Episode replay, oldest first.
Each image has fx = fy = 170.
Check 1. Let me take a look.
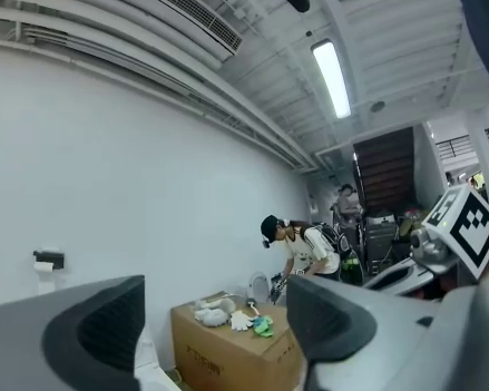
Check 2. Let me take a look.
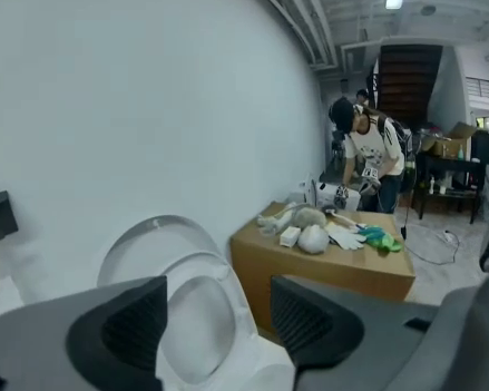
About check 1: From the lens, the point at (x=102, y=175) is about 87.6 centimeters away.
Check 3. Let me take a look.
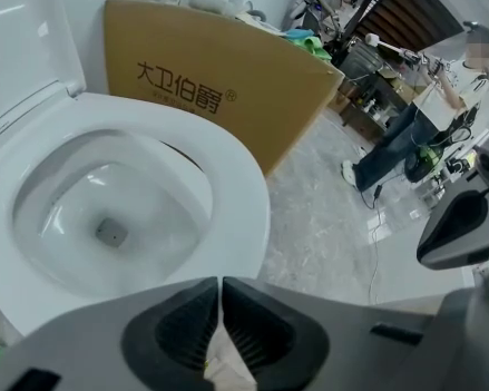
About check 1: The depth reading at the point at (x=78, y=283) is 62.0 centimeters.
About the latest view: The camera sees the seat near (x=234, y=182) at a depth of 16.6 centimeters.
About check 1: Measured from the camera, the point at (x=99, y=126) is 88.7 centimeters away.
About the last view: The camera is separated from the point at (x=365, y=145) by 222.7 centimeters.
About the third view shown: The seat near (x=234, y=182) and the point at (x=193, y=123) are 10.8 centimeters apart.
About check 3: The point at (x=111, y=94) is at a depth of 53.0 centimeters.
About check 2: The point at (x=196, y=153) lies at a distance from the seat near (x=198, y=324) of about 58.2 centimeters.
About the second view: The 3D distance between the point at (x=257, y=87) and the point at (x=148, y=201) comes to 100.1 centimeters.
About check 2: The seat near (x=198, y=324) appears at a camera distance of 38.0 centimeters.
